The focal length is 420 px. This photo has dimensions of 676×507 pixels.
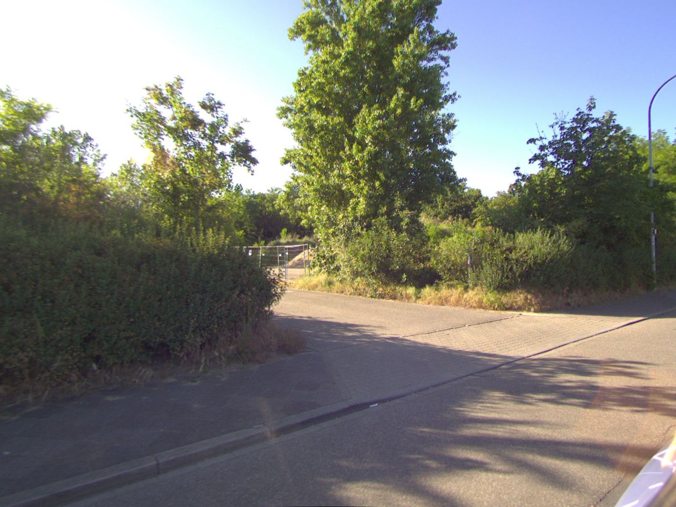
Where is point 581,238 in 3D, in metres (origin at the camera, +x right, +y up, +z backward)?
(8.14, 0.47, -14.17)

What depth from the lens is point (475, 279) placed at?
1244 centimetres

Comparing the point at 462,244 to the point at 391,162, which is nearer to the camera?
the point at 462,244

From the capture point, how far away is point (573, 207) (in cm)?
1430

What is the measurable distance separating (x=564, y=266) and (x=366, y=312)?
20.4 ft

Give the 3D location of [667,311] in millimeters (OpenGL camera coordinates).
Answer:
(9102, -1534, -11799)

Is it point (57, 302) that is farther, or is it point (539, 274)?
point (539, 274)

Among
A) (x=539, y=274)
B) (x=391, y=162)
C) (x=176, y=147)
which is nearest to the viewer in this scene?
(x=176, y=147)

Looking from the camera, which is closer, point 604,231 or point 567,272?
point 567,272

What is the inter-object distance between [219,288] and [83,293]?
163 centimetres

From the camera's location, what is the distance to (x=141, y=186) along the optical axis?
6942 millimetres

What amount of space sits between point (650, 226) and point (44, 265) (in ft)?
63.2

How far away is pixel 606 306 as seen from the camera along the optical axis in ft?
40.1

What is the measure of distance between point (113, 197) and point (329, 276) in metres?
12.3

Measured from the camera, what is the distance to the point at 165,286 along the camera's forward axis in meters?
5.29

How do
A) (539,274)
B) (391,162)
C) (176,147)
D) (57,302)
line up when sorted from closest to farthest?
(57,302)
(176,147)
(539,274)
(391,162)

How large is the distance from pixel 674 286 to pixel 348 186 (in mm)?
15153

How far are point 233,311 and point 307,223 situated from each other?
1309 centimetres

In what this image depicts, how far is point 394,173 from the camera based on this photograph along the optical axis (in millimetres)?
15638

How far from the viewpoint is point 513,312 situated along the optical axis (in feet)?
36.1

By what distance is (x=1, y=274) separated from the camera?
4.23 metres

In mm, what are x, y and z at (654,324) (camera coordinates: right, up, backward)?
(7043, -1520, -9502)

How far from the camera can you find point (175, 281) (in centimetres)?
541
